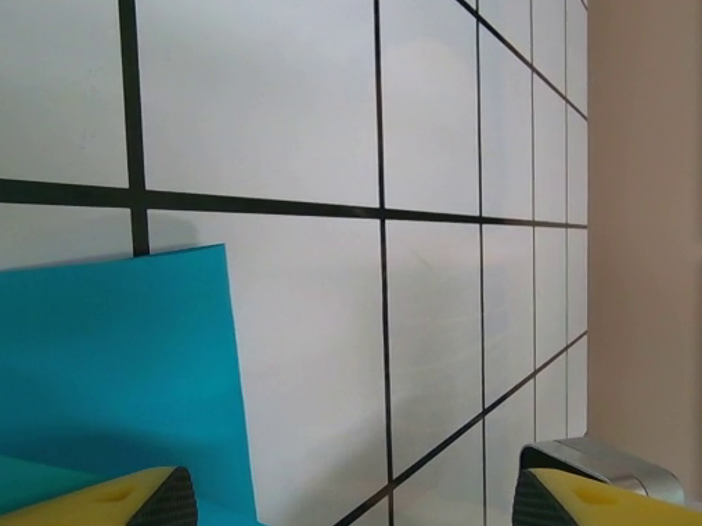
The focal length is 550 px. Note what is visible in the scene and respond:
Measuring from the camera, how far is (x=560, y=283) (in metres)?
0.429

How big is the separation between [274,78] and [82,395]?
93 mm

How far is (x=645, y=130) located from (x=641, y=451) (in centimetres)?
32.6

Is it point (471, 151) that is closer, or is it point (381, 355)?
point (381, 355)

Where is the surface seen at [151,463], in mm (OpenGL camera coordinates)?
(-41, -41, -110)

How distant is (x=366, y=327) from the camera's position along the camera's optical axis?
18.6 cm

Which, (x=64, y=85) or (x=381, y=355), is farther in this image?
(x=381, y=355)

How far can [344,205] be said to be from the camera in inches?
6.90

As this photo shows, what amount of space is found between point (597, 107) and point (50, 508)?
1.963 feet

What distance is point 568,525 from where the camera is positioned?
0.071m

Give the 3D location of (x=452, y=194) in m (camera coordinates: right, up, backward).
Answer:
(0.045, 0.030, -0.248)

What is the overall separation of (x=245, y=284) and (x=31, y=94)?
0.204 feet

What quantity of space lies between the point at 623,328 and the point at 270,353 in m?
0.516

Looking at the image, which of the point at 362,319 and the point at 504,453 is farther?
the point at 504,453

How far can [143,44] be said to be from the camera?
0.374ft

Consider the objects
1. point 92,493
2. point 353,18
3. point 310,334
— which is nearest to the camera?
point 92,493

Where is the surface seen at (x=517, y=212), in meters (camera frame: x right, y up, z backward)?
(0.100, 0.030, -0.332)

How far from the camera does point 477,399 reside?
0.900 ft

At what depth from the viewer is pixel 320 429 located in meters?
0.163

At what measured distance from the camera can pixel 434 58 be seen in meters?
0.233

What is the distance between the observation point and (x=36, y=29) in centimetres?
9.6

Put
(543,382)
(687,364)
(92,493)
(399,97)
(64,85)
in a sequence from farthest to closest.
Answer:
1. (687,364)
2. (543,382)
3. (399,97)
4. (64,85)
5. (92,493)

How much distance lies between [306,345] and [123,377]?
0.061 m
